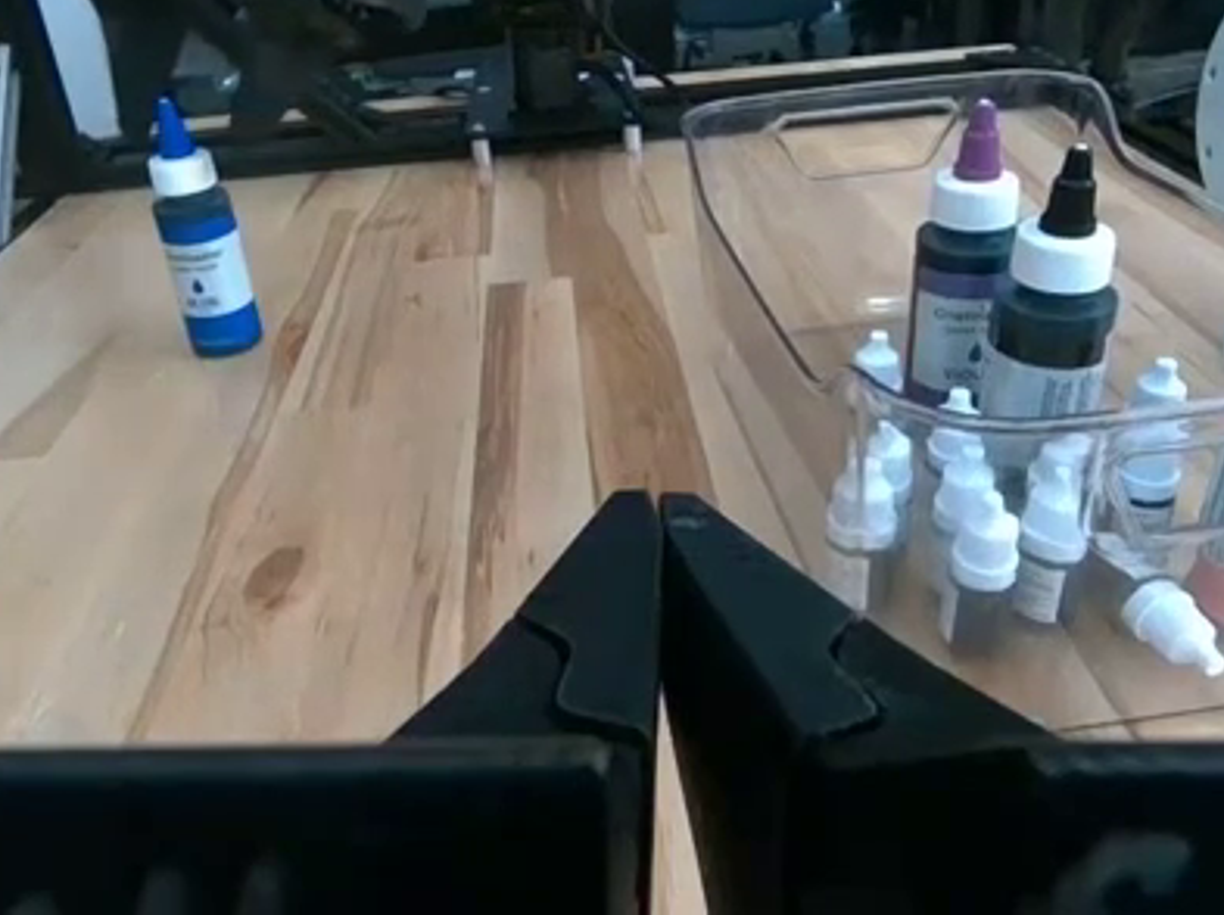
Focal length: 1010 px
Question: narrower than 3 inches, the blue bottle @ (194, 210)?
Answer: Yes

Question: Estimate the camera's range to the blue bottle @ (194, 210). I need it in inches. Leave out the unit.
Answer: 17.8

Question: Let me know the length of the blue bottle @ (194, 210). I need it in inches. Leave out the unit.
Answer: 4.7

